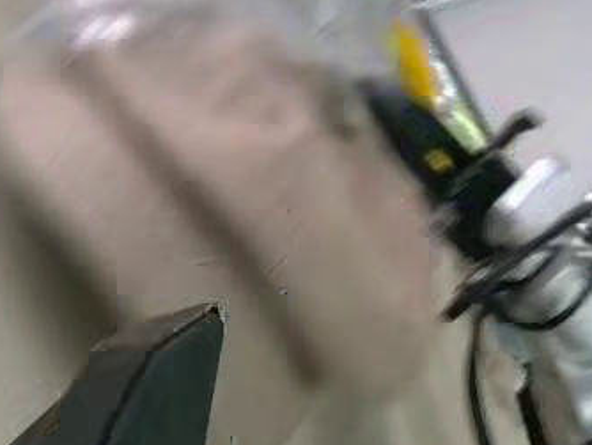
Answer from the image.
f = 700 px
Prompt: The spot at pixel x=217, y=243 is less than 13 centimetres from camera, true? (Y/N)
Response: N

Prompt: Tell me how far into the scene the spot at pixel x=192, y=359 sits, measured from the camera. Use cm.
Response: 9.0 centimetres

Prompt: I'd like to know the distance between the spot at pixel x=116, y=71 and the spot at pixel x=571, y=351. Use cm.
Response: 25.9 centimetres

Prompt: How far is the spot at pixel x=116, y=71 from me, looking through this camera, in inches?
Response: 8.1 inches

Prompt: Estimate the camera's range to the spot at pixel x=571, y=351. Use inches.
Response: 13.5 inches

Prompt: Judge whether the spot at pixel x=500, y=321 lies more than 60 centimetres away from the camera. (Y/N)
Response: N

